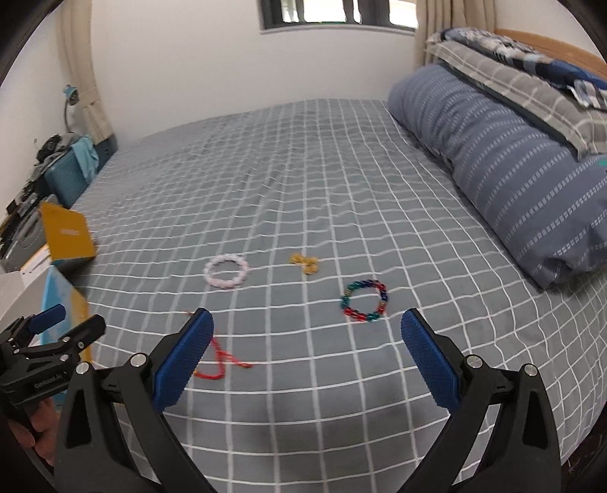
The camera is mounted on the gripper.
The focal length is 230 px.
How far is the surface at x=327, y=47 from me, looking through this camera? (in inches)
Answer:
Estimated at 29.0 inches.
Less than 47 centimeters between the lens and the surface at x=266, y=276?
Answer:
yes
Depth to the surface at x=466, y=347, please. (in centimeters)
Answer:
I'd estimate 21.9 centimeters.
